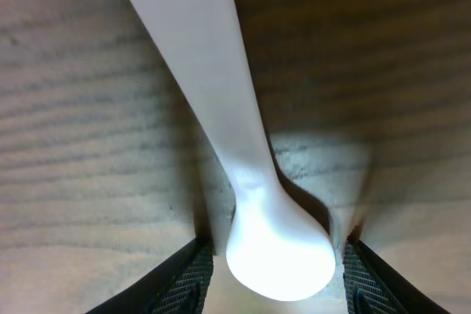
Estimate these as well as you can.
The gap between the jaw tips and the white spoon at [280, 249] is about 0.011 m.
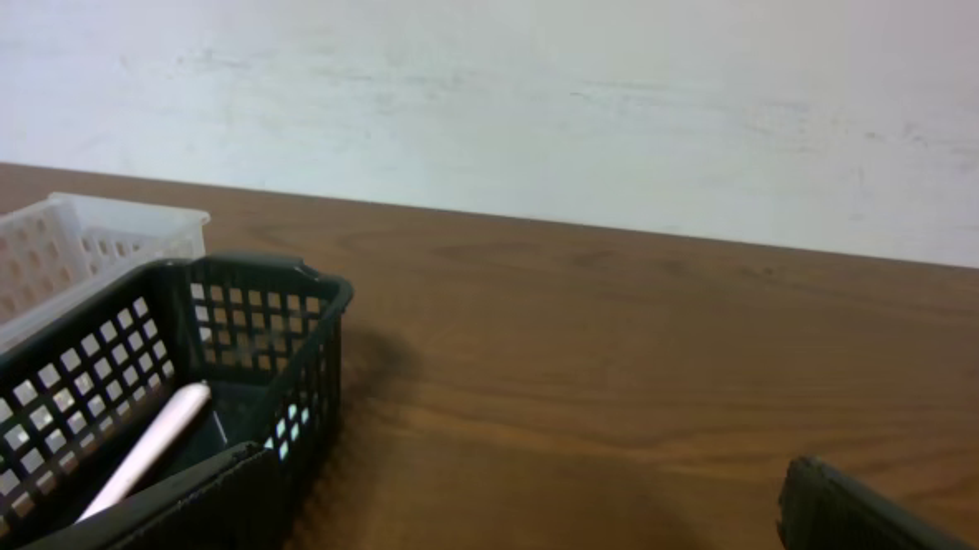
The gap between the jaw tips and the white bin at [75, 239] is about 0.417 m.
